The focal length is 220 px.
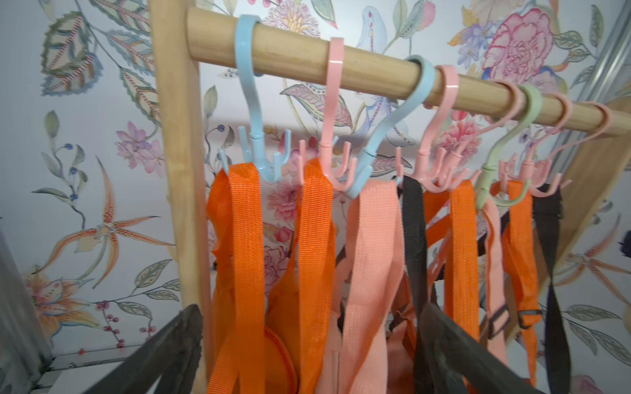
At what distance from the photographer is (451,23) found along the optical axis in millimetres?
419

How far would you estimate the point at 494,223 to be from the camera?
0.253m

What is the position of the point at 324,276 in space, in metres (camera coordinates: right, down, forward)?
(0.010, 0.066, 0.183)

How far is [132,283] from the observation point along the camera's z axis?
455 mm

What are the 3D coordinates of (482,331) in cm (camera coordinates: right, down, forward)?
(20.5, 15.7, 26.6)

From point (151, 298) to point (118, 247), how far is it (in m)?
0.133

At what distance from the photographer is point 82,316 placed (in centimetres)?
45.3

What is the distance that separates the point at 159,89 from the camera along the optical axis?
131 millimetres

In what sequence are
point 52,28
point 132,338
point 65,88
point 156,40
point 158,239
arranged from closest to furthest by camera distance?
point 156,40 < point 52,28 < point 65,88 < point 158,239 < point 132,338

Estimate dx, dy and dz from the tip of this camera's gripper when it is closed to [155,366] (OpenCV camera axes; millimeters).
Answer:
(-49, 0, -27)

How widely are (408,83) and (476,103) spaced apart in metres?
0.081

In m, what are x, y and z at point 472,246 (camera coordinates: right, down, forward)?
(0.178, 0.057, 0.246)

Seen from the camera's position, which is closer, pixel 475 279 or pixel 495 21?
pixel 475 279

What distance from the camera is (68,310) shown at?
0.441 meters

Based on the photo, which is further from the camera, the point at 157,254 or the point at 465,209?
the point at 157,254

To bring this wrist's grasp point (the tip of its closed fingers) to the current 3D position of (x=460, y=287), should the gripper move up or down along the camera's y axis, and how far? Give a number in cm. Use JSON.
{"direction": "down", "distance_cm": 5.0}

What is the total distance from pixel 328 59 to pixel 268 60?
40 millimetres

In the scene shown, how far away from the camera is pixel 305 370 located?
18.3cm

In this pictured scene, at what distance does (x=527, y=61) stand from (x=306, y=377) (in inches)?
27.80

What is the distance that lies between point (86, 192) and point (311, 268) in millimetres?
433

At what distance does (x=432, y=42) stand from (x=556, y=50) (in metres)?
0.325

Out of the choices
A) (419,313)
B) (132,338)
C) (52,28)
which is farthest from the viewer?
(132,338)

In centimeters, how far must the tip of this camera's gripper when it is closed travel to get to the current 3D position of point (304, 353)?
11.2

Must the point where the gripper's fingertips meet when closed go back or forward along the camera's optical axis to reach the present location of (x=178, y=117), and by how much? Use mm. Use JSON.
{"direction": "forward", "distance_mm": 48}

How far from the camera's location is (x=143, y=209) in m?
0.408

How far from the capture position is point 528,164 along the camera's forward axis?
0.876ft

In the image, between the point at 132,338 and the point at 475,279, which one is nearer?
the point at 475,279
